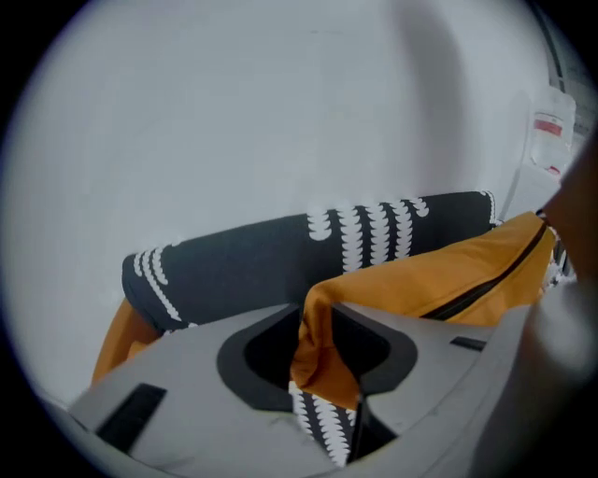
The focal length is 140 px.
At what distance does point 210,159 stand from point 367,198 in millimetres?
327

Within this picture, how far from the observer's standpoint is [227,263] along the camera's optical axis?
0.28 metres

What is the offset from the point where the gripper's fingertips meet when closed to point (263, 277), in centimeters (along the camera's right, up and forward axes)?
(-9.4, -3.8, 18.8)

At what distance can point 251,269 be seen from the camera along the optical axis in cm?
29.0

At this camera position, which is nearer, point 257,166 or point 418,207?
point 257,166

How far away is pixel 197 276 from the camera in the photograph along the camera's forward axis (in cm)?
29.1

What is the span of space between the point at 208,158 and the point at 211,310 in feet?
1.23

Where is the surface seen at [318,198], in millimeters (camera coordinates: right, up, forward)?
(31, 78, 281)

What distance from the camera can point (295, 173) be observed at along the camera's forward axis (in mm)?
250

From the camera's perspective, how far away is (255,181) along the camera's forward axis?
0.821 feet

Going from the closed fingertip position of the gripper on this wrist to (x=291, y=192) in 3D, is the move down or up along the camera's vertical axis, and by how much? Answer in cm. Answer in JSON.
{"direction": "up", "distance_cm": 13.9}

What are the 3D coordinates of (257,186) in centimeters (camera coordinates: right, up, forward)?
(-8.8, 9.7, 25.6)

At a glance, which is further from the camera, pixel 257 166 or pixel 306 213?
pixel 306 213

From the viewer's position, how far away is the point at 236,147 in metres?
0.21

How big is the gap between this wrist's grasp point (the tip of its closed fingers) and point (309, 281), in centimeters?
19.8

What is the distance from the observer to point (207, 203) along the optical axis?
10.23 inches

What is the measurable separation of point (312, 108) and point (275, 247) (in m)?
0.27

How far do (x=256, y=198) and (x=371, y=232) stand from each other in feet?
0.81

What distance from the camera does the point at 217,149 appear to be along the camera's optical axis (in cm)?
20.9

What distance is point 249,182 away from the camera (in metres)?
0.25

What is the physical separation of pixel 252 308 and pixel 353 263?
0.880 ft

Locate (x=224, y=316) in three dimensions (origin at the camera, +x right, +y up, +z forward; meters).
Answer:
(-0.216, -0.221, 0.330)

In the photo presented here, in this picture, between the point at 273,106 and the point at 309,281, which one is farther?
the point at 309,281

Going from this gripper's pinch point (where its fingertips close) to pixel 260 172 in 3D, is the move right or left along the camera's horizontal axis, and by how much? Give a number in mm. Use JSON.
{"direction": "left", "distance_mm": 87}

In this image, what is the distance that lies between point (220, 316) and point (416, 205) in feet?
1.93
